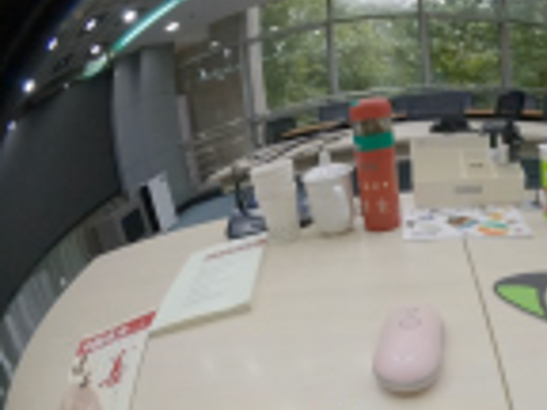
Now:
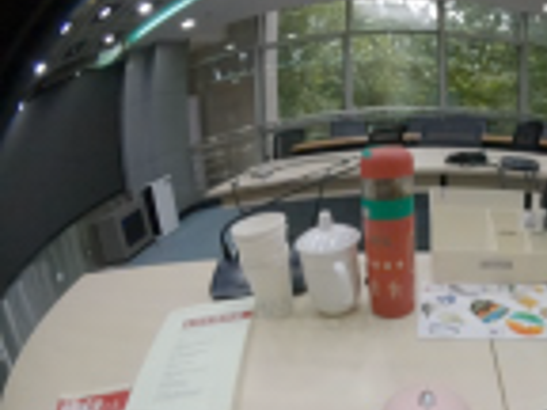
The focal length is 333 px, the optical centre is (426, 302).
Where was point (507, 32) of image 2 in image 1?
[488, 9]
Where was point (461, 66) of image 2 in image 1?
[445, 46]
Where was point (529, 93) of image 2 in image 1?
[515, 68]
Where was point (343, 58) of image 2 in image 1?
[327, 47]
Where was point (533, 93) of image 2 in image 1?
[518, 67]
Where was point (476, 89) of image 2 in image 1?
[461, 67]
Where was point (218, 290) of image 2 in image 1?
[233, 231]
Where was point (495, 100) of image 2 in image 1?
[481, 77]
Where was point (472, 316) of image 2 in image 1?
[448, 226]
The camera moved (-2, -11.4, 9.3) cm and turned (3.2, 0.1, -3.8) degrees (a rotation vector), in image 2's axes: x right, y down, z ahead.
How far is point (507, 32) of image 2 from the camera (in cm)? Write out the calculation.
In image 1: (488, 9)
Lens distortion: too large to triangulate
Estimated depth ≈ 370.6 cm
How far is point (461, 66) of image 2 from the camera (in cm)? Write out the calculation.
In image 1: (445, 46)
Lens distortion: too large to triangulate
Estimated depth ≈ 406.1 cm
